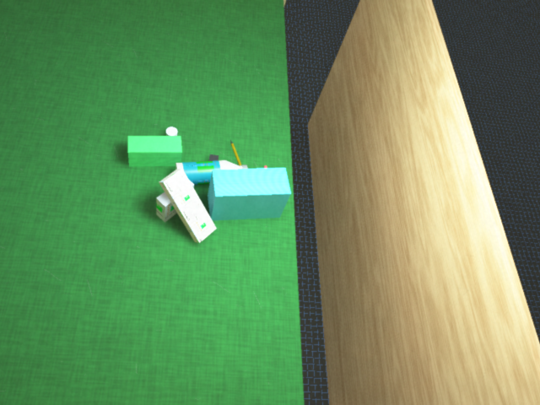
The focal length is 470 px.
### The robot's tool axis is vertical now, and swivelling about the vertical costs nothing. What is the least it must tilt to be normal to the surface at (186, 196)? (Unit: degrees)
41 degrees

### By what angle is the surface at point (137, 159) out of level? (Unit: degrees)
90 degrees

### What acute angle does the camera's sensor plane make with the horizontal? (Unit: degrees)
33 degrees

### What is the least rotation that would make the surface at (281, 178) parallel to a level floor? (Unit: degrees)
0 degrees

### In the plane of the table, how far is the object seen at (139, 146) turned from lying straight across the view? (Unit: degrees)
9 degrees

